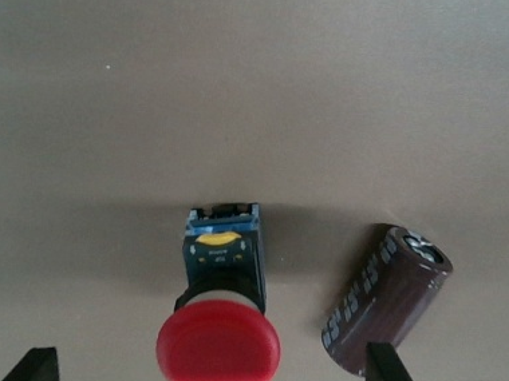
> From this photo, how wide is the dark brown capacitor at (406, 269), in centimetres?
The span of the dark brown capacitor at (406, 269) from edge to edge is 3.0 centimetres.
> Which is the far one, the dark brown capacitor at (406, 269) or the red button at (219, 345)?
Checking the dark brown capacitor at (406, 269) against the red button at (219, 345), the farther from the camera turns out to be the dark brown capacitor.
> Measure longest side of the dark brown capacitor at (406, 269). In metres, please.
From one end to the other, the dark brown capacitor at (406, 269) is roughly 0.065 metres.
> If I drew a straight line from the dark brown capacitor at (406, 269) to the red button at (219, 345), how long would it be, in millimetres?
The Euclidean distance from the dark brown capacitor at (406, 269) to the red button at (219, 345) measures 88 millimetres.
